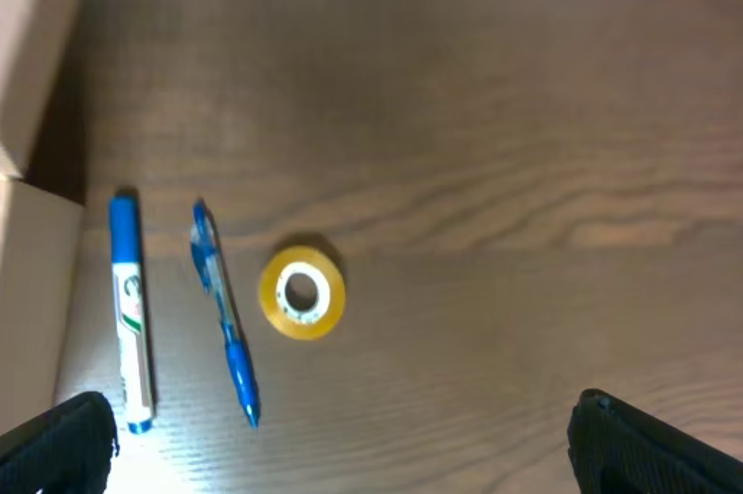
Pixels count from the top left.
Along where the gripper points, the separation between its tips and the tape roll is 17.8cm.
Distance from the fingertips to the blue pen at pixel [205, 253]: 21.3cm.
